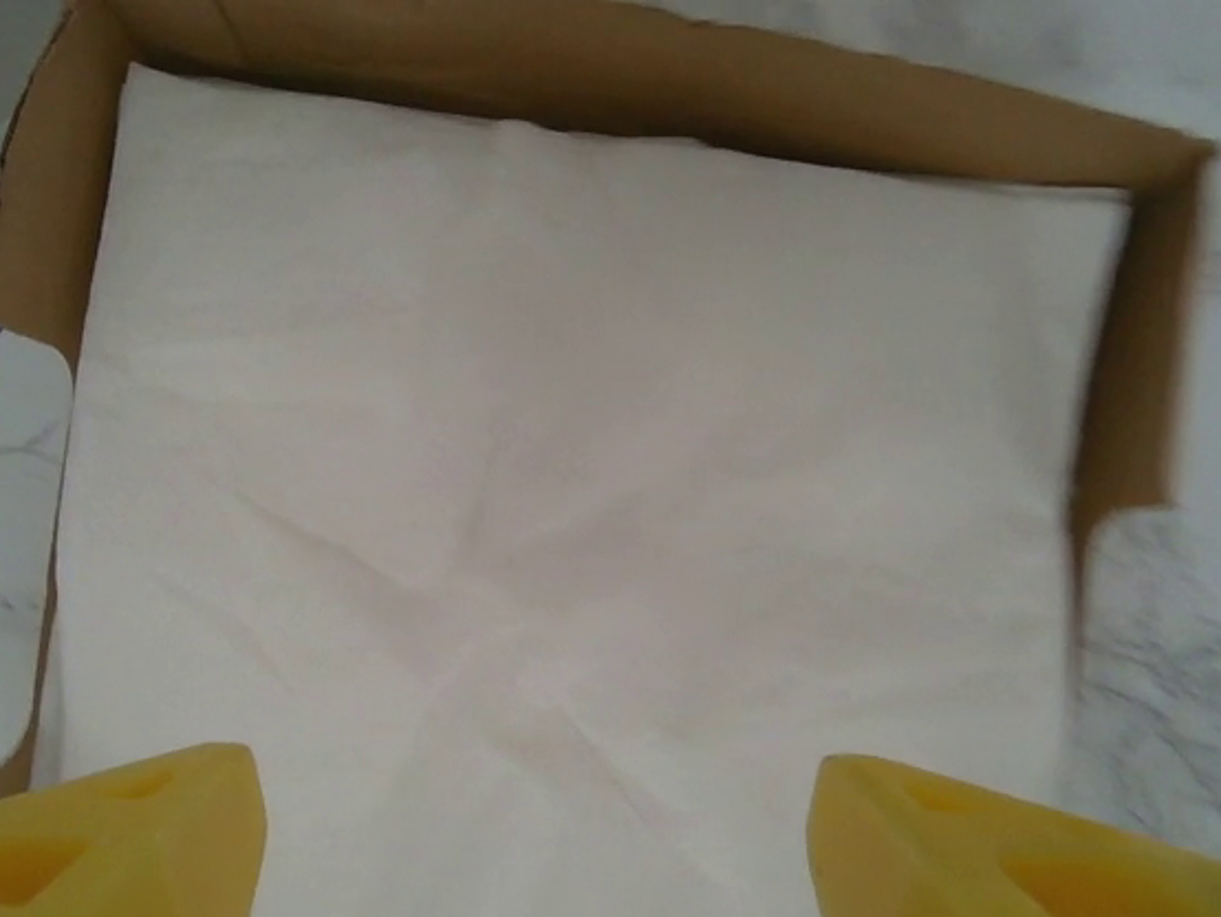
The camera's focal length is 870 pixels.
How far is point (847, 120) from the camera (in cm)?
16.0
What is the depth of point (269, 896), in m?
0.167
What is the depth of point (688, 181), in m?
0.168
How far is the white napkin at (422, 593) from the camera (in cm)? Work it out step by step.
Actual span ~ 19.8 cm
Edges: (59, 545), (1062, 678)
Span in pixels = sqrt((1062 - 59)**2 + (678 - 545)**2) = 1012 px
Distance = focal length * actual span / span in pixels = 870 * 19.8 / 1012 = 17.0 cm
